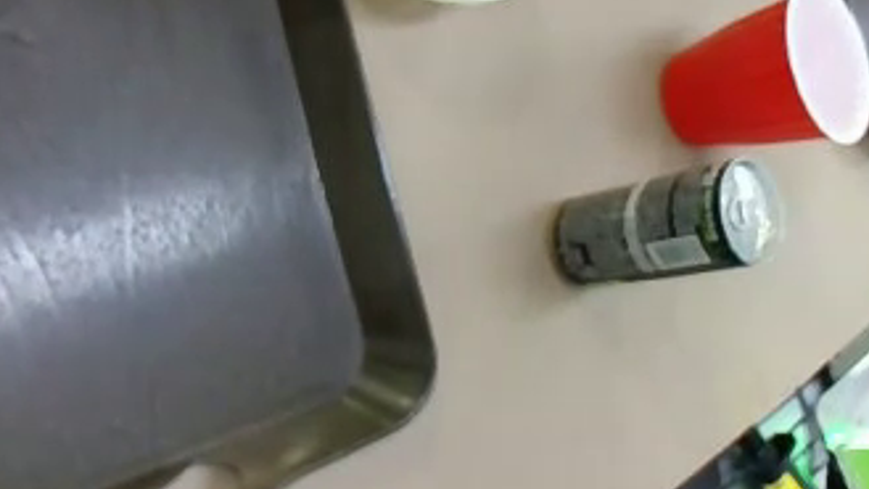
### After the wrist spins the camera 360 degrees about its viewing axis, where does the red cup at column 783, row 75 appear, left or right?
right

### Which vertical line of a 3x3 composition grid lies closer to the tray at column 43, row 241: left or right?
left

